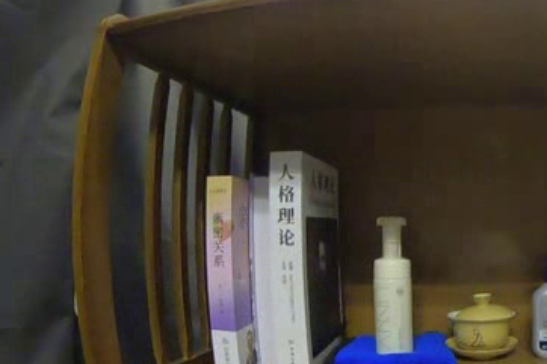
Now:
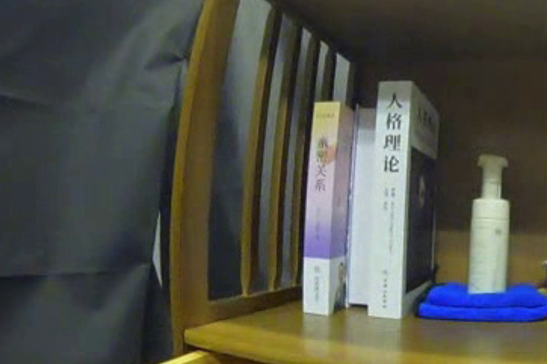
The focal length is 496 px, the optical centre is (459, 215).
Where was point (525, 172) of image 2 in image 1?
[427, 221]
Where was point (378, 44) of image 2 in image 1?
[274, 99]
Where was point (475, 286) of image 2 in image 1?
[382, 345]
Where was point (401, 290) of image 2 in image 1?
[308, 357]
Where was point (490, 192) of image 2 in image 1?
[390, 252]
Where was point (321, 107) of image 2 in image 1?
[213, 182]
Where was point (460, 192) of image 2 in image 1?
[363, 247]
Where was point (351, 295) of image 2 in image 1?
[262, 360]
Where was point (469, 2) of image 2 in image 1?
[360, 60]
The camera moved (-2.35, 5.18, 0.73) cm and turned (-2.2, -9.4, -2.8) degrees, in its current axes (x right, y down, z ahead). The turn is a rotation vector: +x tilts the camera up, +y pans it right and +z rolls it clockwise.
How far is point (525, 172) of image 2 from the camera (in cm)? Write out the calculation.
Same point in image 1: (427, 221)
Lens distortion: too large to triangulate
Depth by eye ≈ 64.9 cm
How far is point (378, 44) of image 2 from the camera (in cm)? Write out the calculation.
Same point in image 1: (274, 99)
Lens distortion: too large to triangulate
Depth by eye ≈ 60.8 cm
